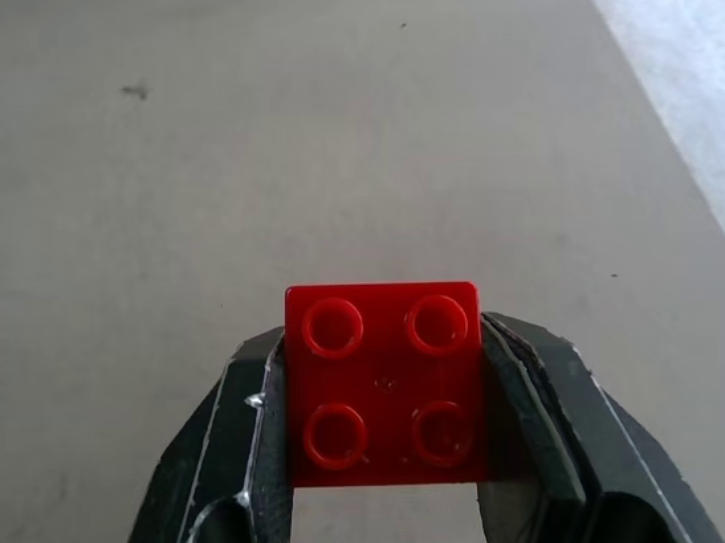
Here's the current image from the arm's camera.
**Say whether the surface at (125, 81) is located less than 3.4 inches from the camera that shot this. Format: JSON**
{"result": false}

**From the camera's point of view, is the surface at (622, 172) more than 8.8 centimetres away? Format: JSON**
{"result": true}

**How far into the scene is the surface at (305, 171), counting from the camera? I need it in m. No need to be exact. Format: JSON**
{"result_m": 0.16}

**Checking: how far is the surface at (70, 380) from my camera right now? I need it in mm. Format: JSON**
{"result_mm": 131}

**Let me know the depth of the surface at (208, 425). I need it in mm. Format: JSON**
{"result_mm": 65}

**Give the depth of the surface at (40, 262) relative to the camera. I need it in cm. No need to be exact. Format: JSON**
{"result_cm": 14}

